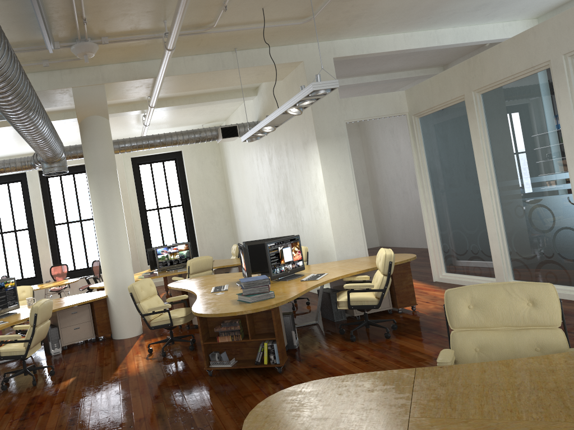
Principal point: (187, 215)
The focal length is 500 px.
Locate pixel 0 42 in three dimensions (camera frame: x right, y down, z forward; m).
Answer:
(-1.61, -1.49, 4.29)

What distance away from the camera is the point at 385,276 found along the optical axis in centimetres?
577

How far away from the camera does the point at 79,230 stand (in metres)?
21.3

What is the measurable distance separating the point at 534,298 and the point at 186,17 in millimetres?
5288

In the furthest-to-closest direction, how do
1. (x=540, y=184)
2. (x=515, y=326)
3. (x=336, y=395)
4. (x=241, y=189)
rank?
(x=241, y=189)
(x=540, y=184)
(x=515, y=326)
(x=336, y=395)

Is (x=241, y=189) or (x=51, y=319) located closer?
(x=51, y=319)

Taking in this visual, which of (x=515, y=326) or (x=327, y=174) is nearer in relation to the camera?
(x=515, y=326)

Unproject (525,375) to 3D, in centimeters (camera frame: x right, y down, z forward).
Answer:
(158, 75, 232)

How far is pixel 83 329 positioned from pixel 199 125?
785 cm

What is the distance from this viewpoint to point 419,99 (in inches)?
332

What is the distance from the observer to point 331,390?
2527 mm

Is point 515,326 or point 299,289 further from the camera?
point 299,289

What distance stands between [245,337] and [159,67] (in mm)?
4223

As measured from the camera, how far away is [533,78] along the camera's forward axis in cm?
630

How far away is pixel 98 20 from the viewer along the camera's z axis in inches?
250

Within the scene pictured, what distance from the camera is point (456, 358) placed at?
3.11 m

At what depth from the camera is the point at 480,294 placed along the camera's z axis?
10.2 feet

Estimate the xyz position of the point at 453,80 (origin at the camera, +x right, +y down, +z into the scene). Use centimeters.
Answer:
(405, -206, 758)

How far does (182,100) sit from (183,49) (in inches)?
119

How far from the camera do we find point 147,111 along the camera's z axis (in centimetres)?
1002

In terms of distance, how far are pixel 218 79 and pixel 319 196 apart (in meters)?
2.73

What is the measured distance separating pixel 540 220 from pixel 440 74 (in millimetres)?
2707

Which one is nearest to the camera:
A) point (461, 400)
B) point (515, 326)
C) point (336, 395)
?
point (461, 400)
